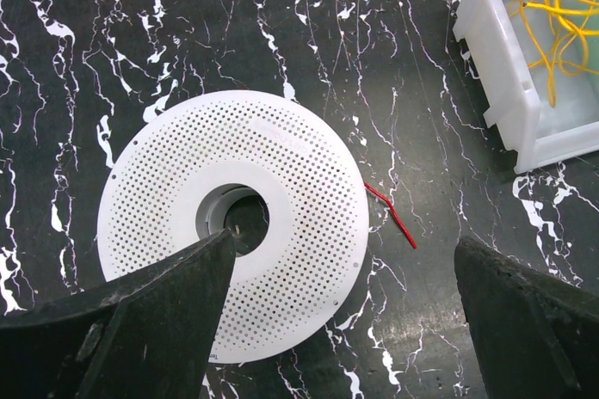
Operator: Does the white plastic box at (548, 138) come after or before the image centre in a right-to-left scan?
Robot: before
Operator: If the left side of the image is trimmed away right up to the gripper, is the white perforated spool at (239, 137) removed?
Robot: yes
